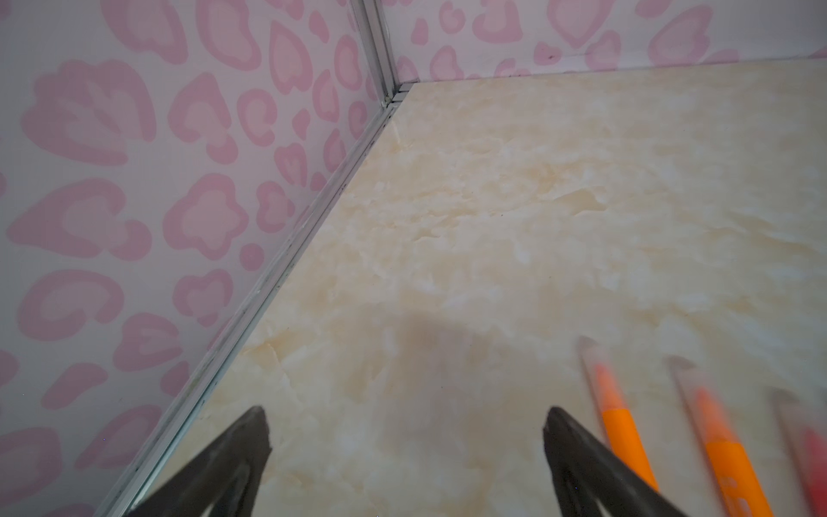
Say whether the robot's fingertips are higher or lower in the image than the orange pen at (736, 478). higher
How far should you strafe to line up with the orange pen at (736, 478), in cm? 16.5 cm right
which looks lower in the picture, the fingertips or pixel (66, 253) the fingertips
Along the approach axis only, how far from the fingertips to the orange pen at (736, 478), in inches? 0.7 in
